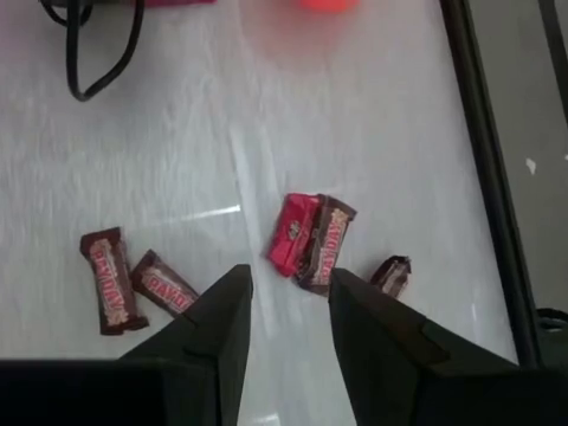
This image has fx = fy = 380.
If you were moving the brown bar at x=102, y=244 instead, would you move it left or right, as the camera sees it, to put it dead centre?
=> Right.
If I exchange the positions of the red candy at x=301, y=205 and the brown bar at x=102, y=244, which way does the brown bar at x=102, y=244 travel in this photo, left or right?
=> Right.
